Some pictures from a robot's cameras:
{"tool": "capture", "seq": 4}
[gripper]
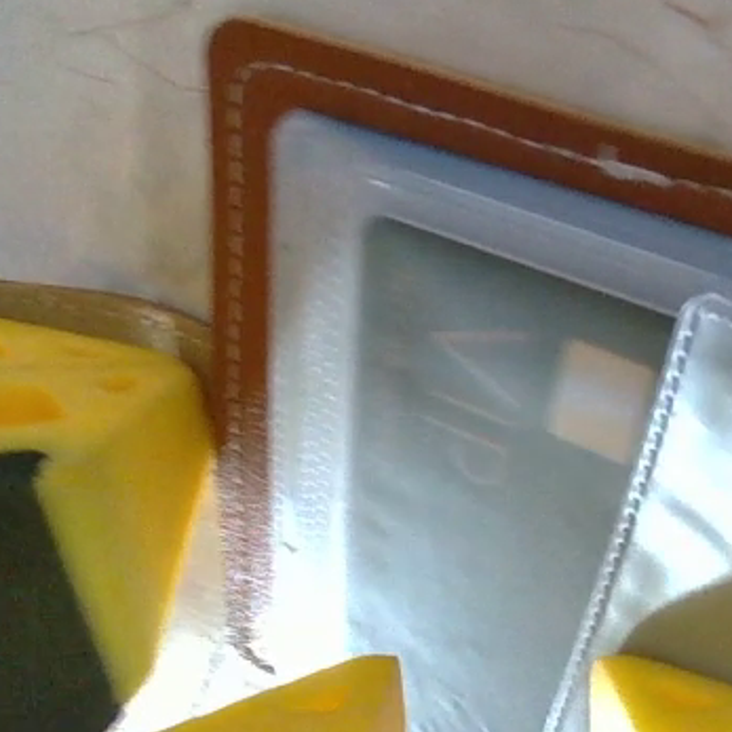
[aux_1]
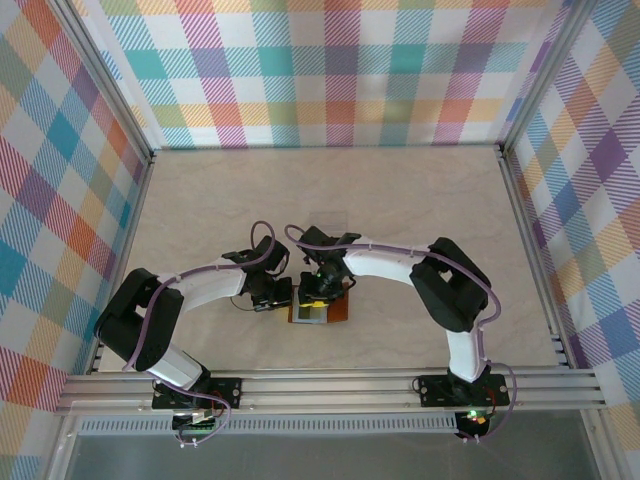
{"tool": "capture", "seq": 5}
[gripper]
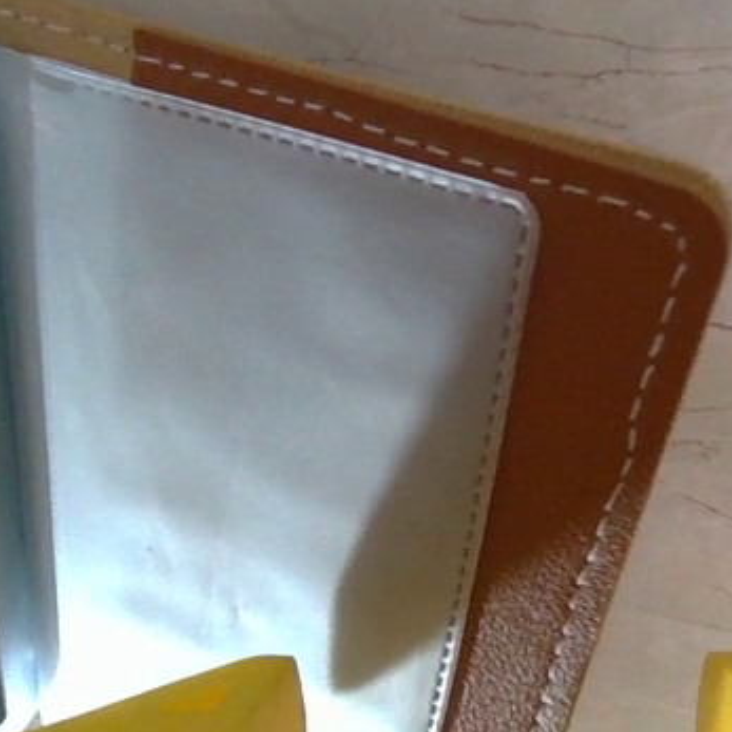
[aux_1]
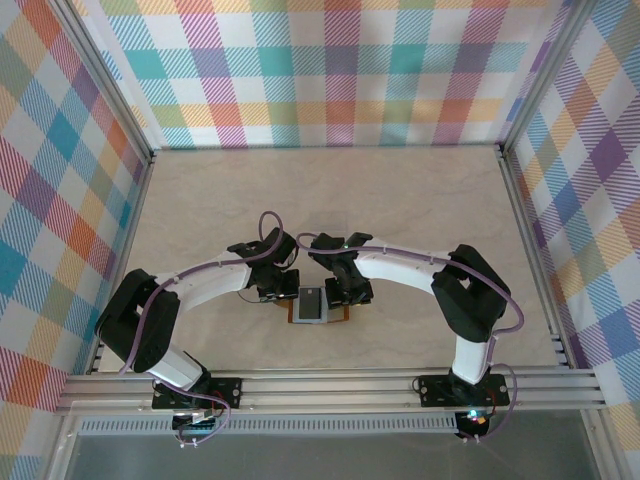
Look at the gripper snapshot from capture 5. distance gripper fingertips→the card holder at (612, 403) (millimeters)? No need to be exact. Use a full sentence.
The gap between the jaw tips and the card holder at (612, 403) is about 35mm.
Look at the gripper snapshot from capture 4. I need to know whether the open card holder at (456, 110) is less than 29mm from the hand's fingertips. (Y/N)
N
